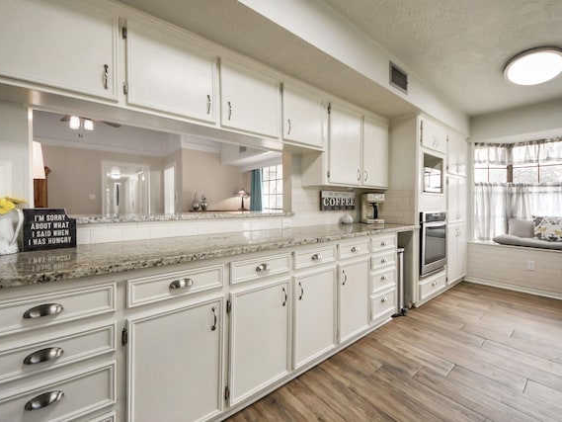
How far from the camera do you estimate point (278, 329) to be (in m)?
1.56

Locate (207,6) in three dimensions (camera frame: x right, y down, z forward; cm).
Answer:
(-38, -105, 134)

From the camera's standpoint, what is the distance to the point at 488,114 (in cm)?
366

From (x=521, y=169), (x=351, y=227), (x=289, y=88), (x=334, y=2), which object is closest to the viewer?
(x=334, y=2)

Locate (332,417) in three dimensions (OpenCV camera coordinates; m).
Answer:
(0.28, 1.13, 1.40)

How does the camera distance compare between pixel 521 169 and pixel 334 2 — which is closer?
pixel 334 2

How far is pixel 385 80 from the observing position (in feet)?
7.23

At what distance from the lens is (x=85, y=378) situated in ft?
3.15

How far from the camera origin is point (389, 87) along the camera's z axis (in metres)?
2.24

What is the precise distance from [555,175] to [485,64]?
8.05ft

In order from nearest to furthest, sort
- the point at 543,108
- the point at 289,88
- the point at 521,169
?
1. the point at 289,88
2. the point at 543,108
3. the point at 521,169

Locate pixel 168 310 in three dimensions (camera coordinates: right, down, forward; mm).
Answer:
(-493, 437, 1141)

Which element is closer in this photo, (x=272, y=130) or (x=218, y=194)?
(x=272, y=130)

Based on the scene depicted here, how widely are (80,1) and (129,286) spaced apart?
1319 millimetres

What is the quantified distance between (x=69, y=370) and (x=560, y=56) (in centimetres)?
394

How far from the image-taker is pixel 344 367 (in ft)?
6.02

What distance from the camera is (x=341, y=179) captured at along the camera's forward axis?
2.47 m

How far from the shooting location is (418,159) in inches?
111

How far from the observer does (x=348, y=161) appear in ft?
8.33

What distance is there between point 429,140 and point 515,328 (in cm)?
207

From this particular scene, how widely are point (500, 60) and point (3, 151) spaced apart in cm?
374

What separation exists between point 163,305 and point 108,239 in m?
0.68
